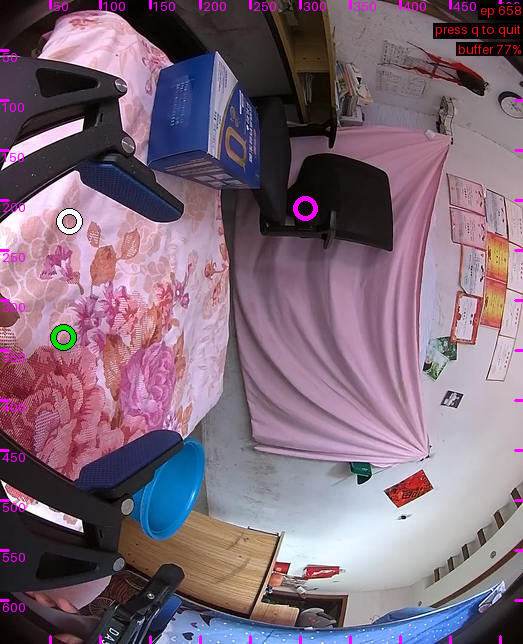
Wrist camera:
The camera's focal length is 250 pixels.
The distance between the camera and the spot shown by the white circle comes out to 0.130 metres.
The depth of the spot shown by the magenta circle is 0.967 metres.
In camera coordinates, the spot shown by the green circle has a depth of 0.144 metres.
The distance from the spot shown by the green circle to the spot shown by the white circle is 0.084 metres.
